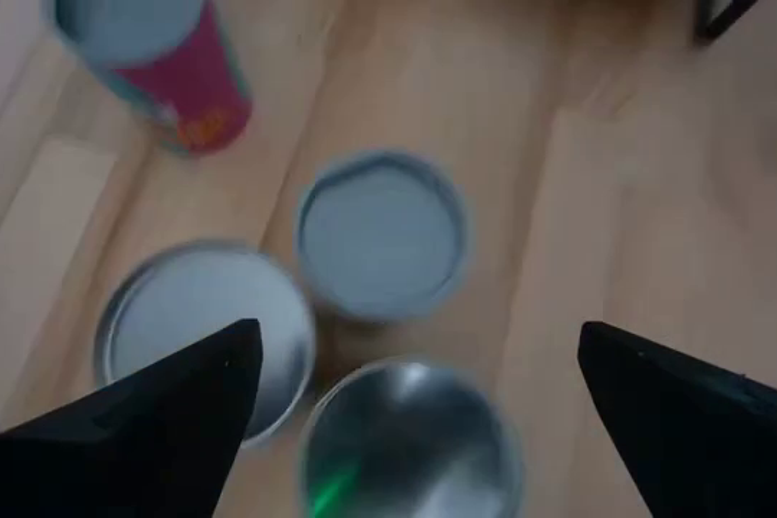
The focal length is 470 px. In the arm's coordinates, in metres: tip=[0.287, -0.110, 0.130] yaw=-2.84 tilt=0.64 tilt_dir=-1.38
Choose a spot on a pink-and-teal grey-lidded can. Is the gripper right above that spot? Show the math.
Pink-and-teal grey-lidded can: at (151, 45)
Where the gripper would land: (409, 359)
Offset right in the image ≈ -0.100 m
Offset up in the image ≈ 0.122 m
Image right, in the arm's axes = (cos(yaw), sin(yaw)) = (cos(-2.84), sin(-2.84)) = (-0.955, -0.297)
Image up, in the arm's axes = (-sin(yaw), cos(yaw)) = (0.297, -0.955)
Move = offset right * image right + offset up * image up = -0.100 * (-0.955, -0.297) + 0.122 * (0.297, -0.955) = (0.132, -0.087) m
New position = tip + move = (0.287, -0.110) + (0.132, -0.087) = (0.419, -0.197) m
Distance to move = sqrt(0.132^2 + (-0.087)^2) = 0.158 m
Lined up (within 0.02 m)? 0.158 >= 0.02, so no
